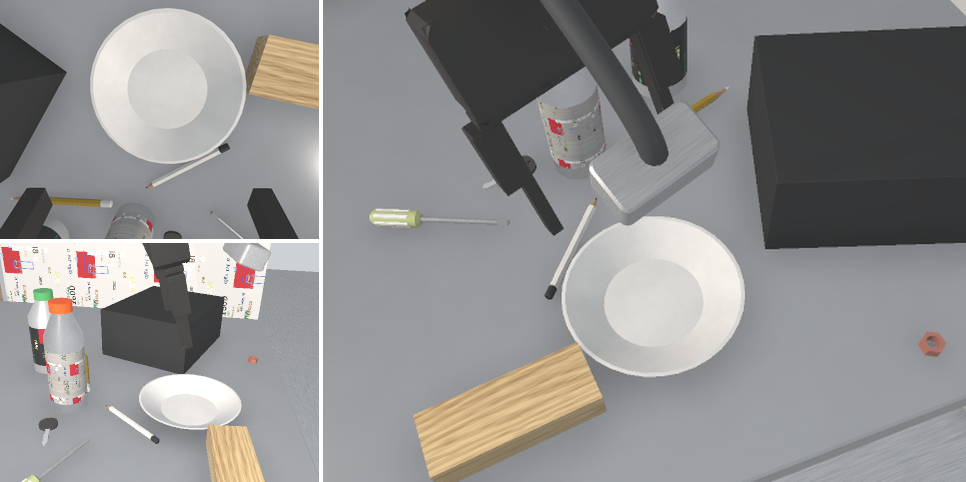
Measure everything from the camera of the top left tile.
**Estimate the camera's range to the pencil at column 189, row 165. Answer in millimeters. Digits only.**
233

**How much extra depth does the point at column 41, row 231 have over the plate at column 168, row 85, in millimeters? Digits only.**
59

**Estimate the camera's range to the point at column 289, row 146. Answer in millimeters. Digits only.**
220

